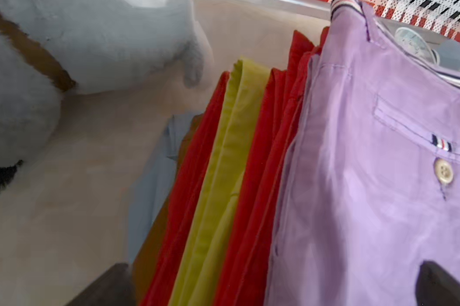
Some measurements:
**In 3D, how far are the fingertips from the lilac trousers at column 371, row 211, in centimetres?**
7.0 centimeters

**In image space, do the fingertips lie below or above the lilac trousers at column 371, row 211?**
below

